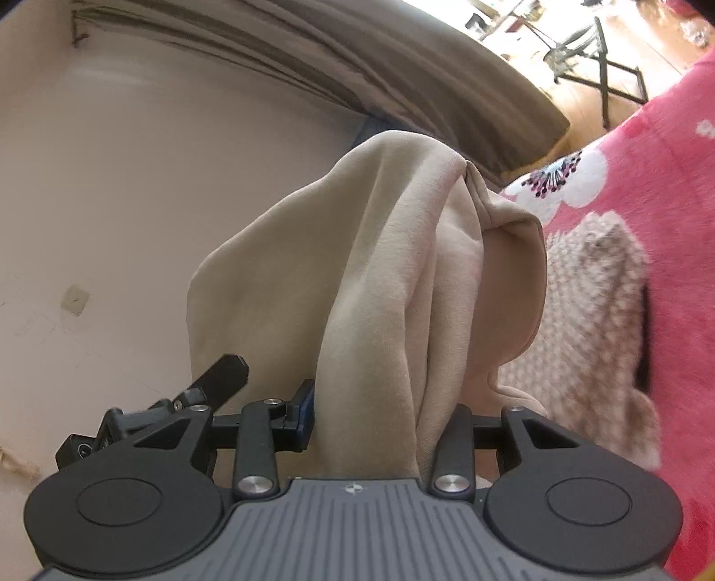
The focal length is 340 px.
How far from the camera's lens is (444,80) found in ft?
3.623

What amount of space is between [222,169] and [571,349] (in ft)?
4.015

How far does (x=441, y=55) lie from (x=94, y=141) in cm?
138.5

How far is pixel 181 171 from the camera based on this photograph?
105.2cm

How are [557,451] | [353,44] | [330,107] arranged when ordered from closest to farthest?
[557,451], [353,44], [330,107]

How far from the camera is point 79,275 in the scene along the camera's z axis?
31.88 inches

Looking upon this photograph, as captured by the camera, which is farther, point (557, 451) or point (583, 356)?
point (583, 356)

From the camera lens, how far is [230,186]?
111.9cm

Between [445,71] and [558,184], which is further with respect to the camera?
[445,71]

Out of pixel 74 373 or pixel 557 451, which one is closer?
pixel 557 451

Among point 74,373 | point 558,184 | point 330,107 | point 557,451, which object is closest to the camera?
point 557,451

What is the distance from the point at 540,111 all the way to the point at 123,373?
1737 millimetres

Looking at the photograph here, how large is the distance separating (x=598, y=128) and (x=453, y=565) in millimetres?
1406

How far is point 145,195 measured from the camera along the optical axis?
97.5cm

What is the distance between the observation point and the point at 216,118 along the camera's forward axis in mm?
1156

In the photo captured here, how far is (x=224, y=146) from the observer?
45.10 inches

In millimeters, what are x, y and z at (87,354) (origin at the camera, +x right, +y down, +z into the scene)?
(-822, 184, 759)

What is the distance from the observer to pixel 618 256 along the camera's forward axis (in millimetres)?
230

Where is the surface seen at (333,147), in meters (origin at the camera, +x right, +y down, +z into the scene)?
(-0.101, -0.615, 1.348)

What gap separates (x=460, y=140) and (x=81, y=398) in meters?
1.728

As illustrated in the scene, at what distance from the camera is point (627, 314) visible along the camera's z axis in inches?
8.45

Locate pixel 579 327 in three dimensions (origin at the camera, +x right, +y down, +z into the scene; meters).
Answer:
(0.180, 0.028, 0.228)

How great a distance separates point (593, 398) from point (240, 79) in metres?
1.633
